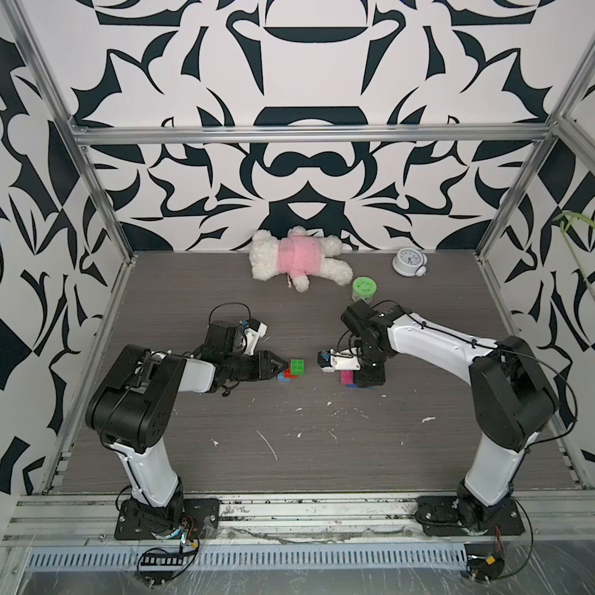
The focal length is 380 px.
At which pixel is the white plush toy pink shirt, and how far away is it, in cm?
(298, 257), 109.8 cm
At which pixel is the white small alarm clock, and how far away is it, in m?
(410, 262), 1.160 m
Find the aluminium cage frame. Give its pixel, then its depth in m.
(581, 541), 0.735 m
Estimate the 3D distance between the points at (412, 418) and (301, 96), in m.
0.81
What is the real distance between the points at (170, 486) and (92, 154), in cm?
84.2
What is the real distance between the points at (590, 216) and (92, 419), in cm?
104.2
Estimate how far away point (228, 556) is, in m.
0.72
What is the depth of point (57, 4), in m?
0.76
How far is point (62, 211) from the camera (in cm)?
94.1
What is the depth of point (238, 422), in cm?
87.8
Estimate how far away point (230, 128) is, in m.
0.95
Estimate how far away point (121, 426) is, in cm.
48.4
